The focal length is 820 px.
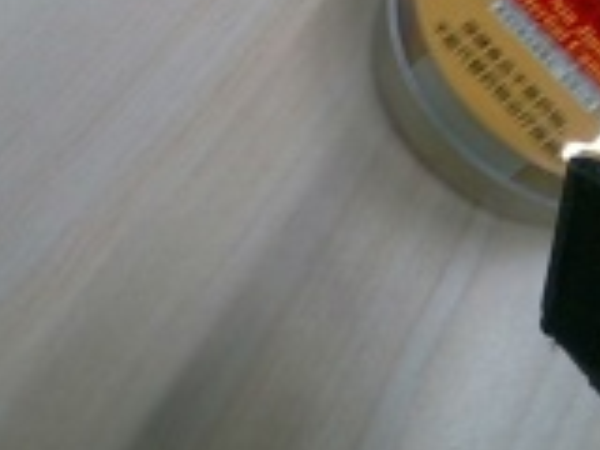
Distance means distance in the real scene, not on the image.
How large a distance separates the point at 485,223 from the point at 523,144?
26 millimetres

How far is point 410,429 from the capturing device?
5.90 inches

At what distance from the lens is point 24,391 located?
0.134 meters

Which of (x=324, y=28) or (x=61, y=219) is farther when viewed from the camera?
(x=324, y=28)

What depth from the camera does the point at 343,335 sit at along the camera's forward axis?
15.1 cm

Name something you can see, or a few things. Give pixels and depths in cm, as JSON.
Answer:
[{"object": "tin", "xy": [579, 31], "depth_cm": 15.1}]

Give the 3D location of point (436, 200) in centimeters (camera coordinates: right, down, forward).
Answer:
(2.5, -0.5, 16.3)

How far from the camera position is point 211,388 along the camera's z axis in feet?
0.468

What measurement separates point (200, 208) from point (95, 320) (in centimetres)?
2.8

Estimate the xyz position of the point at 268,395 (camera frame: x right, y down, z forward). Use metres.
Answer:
(-0.006, 0.029, 0.145)

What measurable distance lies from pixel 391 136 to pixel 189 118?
0.131 ft

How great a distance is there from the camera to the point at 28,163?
144mm

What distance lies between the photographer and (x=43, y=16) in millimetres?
152

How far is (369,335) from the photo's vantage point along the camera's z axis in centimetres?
15.2

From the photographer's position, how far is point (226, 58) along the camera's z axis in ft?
0.523

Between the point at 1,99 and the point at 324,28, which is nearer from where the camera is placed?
the point at 1,99
